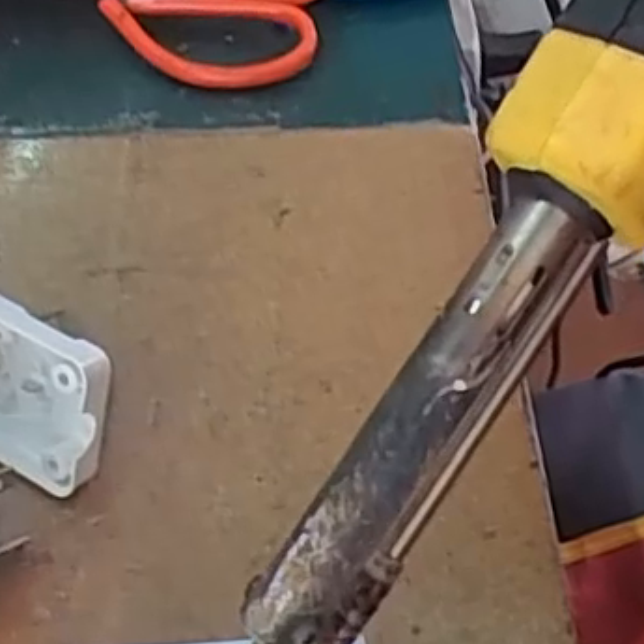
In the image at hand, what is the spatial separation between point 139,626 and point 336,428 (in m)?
0.071

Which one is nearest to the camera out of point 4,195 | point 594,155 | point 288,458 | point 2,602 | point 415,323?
point 594,155

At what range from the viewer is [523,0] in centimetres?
51.0

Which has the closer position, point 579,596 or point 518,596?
point 518,596

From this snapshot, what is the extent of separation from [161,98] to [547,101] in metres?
0.218

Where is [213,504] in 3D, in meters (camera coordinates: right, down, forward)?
(-0.026, 0.044, 0.256)

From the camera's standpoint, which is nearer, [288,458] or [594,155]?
[594,155]

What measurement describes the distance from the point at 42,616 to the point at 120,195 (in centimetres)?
14.0

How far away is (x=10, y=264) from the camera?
30.9cm

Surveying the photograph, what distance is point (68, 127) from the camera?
1.162 feet

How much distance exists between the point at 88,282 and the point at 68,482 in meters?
0.072

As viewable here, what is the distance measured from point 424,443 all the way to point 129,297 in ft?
0.495

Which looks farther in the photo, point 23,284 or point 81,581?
point 23,284

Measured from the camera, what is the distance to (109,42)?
15.02 inches

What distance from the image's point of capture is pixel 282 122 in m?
0.356

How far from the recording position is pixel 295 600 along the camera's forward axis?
0.556 ft

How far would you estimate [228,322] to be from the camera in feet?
0.968

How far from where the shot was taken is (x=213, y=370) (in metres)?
0.284

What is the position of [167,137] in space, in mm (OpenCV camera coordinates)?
(-50, -59, 349)

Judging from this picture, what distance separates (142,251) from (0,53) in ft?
0.381

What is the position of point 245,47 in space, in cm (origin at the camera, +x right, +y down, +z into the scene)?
(-2.7, -9.8, 38.9)

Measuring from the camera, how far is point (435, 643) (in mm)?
232

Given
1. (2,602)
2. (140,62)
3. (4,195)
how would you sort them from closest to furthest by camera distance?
(2,602) → (4,195) → (140,62)
